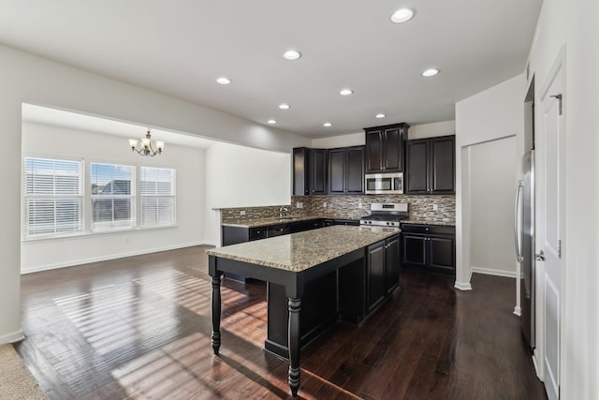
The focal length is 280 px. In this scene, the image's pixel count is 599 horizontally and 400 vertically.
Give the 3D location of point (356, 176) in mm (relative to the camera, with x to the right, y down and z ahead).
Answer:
(1196, -494, 5992)

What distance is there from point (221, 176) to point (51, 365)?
5.89 m

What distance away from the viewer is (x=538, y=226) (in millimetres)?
2193

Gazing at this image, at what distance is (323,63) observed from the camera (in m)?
2.92

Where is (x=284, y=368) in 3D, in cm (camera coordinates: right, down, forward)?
(-12, 134, 225)

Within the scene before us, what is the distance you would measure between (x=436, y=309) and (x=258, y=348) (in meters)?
2.17

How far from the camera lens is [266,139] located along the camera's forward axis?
555 centimetres

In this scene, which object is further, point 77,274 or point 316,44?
point 77,274

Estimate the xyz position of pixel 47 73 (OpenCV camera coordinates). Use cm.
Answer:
(-251, -126, 282)

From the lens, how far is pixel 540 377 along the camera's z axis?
210 cm

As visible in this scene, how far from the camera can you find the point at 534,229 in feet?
7.45

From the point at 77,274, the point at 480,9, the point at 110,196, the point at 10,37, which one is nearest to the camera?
the point at 480,9

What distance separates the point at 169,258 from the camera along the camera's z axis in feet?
20.5

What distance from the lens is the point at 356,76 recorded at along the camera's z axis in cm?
326

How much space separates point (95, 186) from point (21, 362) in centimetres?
454

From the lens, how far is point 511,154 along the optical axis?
4.69 metres

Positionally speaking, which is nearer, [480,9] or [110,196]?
[480,9]

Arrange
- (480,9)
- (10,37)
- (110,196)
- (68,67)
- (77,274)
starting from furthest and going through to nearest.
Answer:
(110,196), (77,274), (68,67), (10,37), (480,9)

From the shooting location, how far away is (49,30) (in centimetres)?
234

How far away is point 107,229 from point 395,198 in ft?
20.3

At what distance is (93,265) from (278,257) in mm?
5266

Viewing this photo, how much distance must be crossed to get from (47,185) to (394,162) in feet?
21.7

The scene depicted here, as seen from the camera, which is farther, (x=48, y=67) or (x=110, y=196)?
(x=110, y=196)
